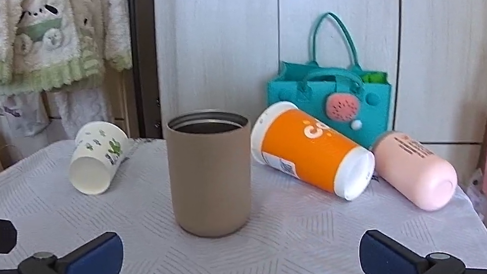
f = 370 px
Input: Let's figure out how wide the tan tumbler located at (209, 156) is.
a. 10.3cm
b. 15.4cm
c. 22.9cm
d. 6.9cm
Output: d. 6.9cm
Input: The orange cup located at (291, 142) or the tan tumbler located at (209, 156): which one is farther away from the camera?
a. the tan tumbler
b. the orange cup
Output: b. the orange cup
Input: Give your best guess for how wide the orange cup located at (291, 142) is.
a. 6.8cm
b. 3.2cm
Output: a. 6.8cm
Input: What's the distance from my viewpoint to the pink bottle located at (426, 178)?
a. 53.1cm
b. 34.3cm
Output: b. 34.3cm
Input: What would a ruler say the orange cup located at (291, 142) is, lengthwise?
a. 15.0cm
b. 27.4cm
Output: a. 15.0cm
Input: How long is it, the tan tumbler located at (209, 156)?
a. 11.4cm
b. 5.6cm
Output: a. 11.4cm
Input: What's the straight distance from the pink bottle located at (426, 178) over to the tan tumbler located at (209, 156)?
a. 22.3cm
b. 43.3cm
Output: a. 22.3cm
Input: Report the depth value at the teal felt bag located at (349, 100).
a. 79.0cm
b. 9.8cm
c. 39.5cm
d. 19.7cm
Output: a. 79.0cm
